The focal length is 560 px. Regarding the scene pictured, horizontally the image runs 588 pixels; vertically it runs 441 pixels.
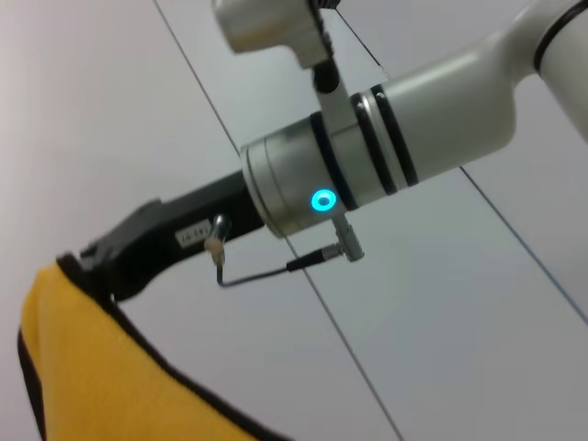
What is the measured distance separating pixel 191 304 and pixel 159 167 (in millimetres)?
185

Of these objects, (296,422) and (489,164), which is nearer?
(296,422)

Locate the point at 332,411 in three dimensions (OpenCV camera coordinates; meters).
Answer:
(0.045, 0.193, 0.576)

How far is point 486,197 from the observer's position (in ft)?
2.642

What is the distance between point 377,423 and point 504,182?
43.6 cm

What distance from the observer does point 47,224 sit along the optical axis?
0.580 m

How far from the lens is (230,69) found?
834mm

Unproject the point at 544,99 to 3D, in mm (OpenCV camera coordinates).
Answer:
(380, -183, 838)

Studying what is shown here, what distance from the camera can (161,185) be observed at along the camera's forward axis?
66.1 cm

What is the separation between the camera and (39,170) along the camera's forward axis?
2.016ft

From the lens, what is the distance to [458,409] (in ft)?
2.046

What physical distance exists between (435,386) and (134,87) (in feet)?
1.724

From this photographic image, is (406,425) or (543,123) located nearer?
(406,425)

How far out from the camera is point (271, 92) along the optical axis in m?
0.836

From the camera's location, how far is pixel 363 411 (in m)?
0.588

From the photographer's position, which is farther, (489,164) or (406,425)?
(489,164)

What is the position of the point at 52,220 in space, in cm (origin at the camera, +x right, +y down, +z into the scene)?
(-24.3, -0.2, 58.4)

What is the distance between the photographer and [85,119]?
2.223 ft

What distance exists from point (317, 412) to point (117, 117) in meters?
0.424

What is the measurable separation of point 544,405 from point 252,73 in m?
0.592

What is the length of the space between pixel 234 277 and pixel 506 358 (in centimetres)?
34.3
